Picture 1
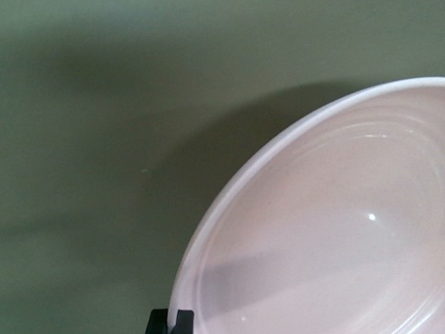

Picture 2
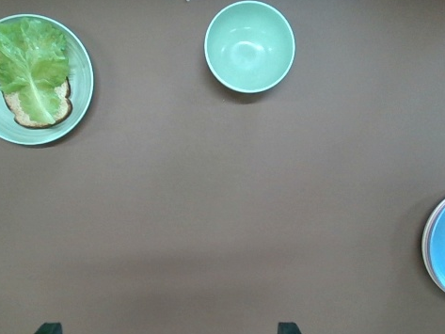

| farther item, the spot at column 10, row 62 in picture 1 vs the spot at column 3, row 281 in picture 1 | The spot at column 3, row 281 in picture 1. |
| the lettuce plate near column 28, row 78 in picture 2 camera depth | 550 millimetres. |
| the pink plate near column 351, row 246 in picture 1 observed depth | 185 millimetres. |
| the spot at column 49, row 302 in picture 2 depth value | 573 millimetres. |
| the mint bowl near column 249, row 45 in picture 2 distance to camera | 592 millimetres. |
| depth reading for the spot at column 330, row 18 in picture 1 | 182 millimetres. |
